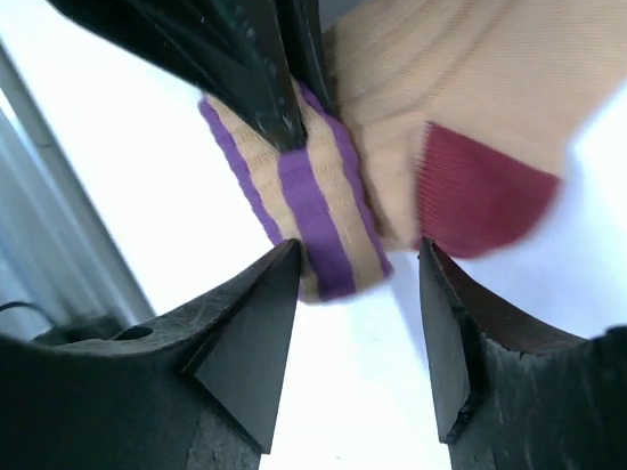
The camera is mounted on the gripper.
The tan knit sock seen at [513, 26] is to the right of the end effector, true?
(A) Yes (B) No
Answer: (A)
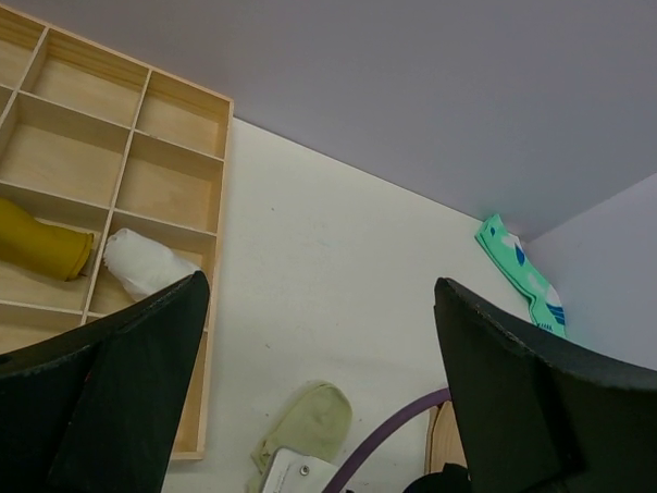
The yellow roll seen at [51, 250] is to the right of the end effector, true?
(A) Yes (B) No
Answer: (B)
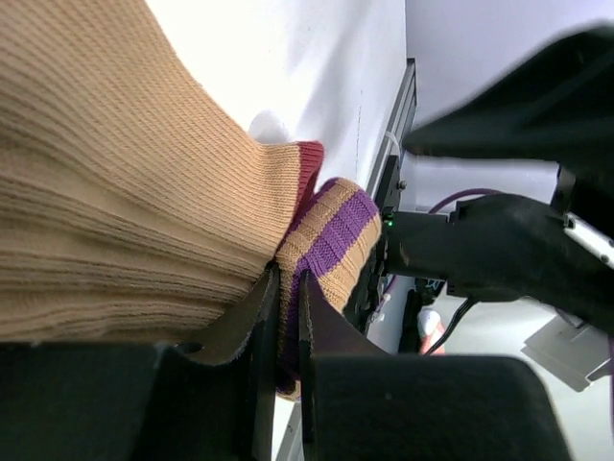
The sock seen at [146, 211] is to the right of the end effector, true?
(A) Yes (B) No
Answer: (B)
